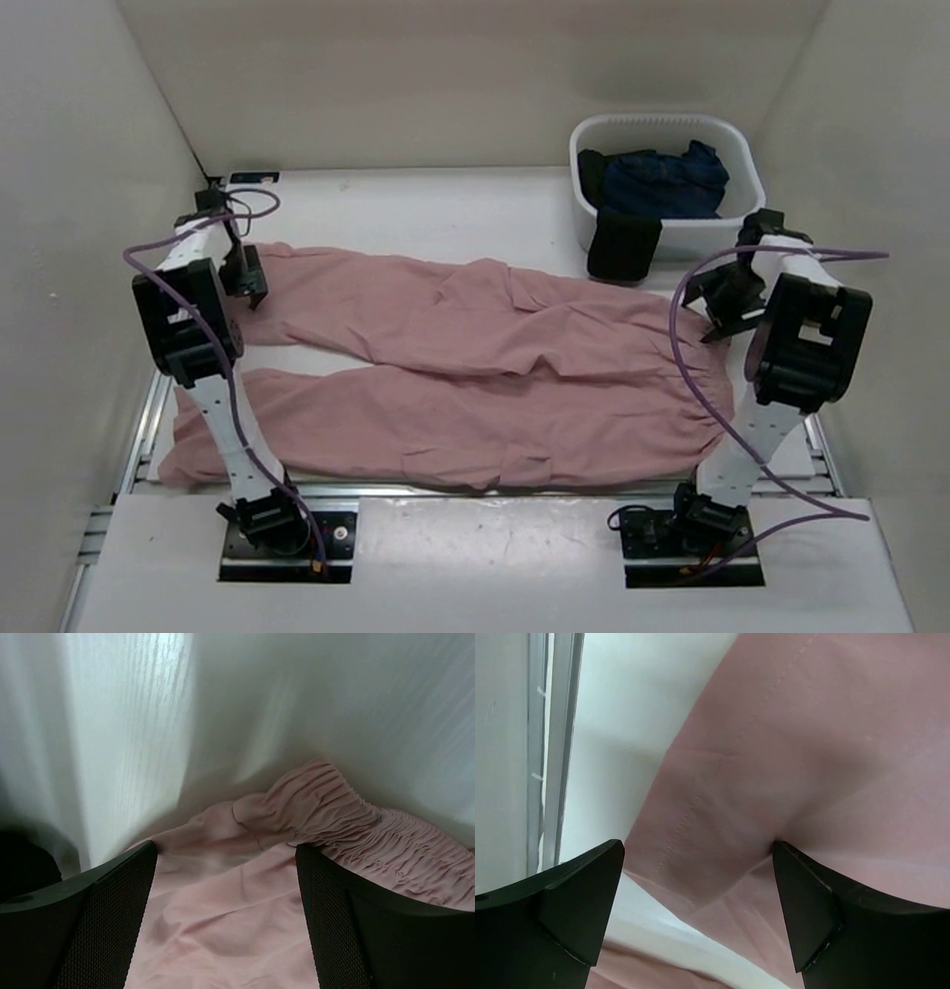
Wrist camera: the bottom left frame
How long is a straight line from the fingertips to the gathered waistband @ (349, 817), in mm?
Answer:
61
